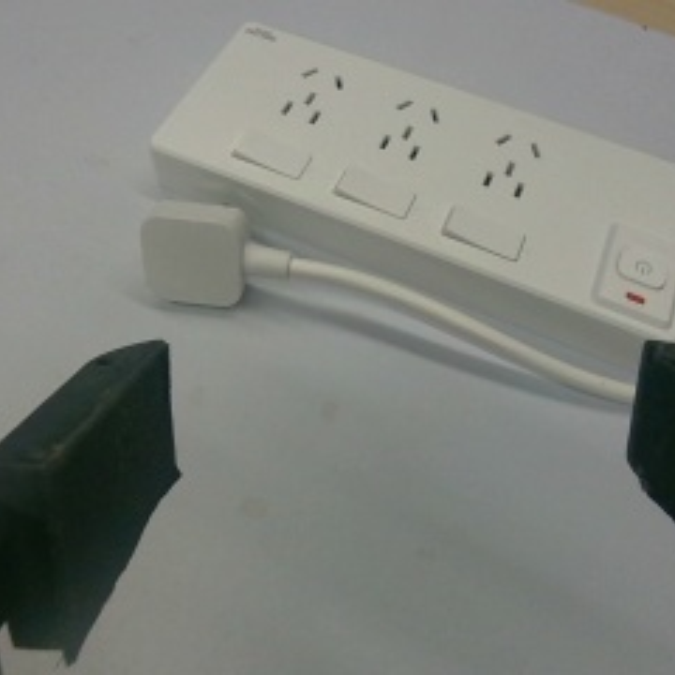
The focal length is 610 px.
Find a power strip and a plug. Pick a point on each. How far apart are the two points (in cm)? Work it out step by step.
Power strip: at (504, 212), depth ~ 23.4 cm
Plug: at (203, 254), depth ~ 21.6 cm
Difference across the image ~ 11.3 cm
Depth difference = 23.4 - 21.6 = 1.8 cm
Total distance = sqrt(difference across the image**2 + depth difference**2) = sqrt(11.3**2 + 1.8**2) = 11.4 cm
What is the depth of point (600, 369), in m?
0.23
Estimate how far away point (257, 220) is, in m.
0.25
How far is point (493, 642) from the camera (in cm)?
18.7
